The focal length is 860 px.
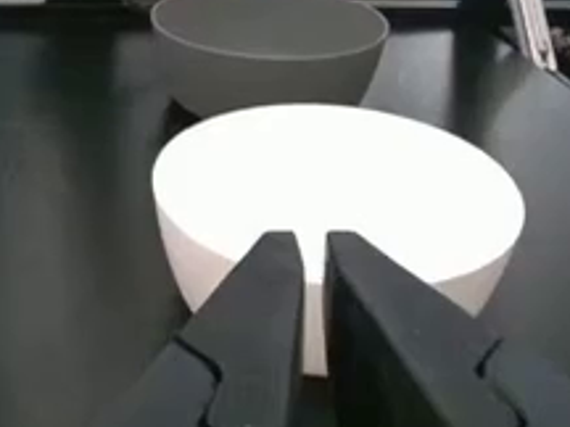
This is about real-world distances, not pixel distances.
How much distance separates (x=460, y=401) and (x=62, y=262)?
1.163 feet

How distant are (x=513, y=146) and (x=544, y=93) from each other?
10.4cm

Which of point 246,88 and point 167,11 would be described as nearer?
point 246,88

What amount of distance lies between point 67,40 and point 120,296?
0.335 meters

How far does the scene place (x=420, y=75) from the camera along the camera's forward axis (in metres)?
0.644

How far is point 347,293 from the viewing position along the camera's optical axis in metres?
0.090

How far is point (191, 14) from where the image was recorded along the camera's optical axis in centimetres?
60.1

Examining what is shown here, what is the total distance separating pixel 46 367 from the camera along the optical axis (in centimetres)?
34.0

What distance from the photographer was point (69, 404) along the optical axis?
12.78 inches

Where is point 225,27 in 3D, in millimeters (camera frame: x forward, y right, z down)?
(616, -44, -137)

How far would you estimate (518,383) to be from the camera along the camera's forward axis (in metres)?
0.068

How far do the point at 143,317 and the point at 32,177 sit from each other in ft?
0.455

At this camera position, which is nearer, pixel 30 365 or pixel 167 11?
pixel 30 365

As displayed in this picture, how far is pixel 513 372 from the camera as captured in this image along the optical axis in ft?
0.230

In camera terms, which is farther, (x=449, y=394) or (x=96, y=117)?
(x=96, y=117)

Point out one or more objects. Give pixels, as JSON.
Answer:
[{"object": "grey bowl", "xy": [270, 40]}]

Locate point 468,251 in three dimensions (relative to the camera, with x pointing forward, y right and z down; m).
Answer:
(0.369, 0.076, 0.015)

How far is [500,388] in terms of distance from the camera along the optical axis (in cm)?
6.8
